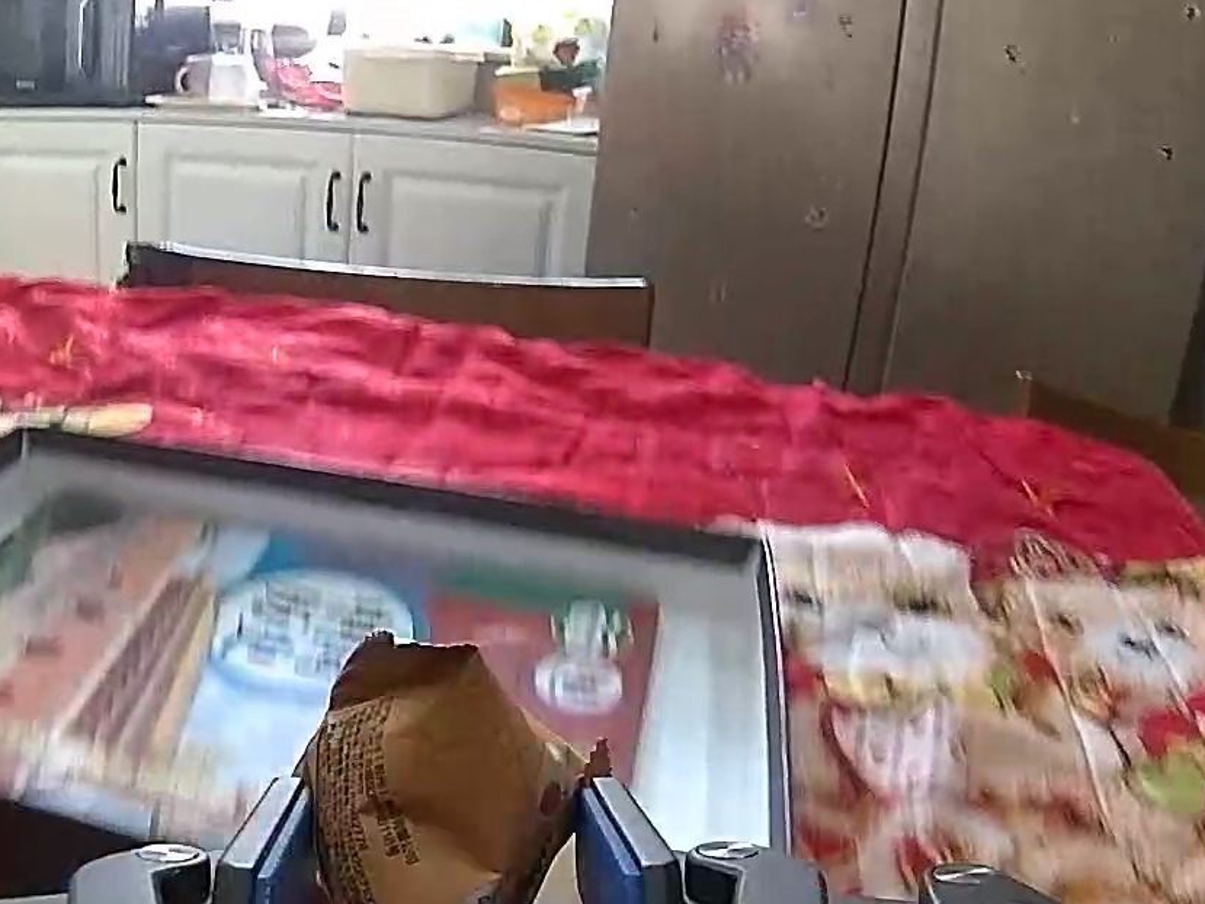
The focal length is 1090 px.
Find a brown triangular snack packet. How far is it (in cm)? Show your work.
Position in the image: (444, 804)
Edges: (302, 761), (536, 890)
Span in pixels = sqrt((536 - 302)^2 + (890 - 761)^2) = 267 px
True span ≈ 3.2 cm
Depth = focal length * true span / span in pixels = 1090 * 3.2 / 267 = 13.1 cm
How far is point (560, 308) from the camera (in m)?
0.847
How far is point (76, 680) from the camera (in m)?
0.347
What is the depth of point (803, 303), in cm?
144.0
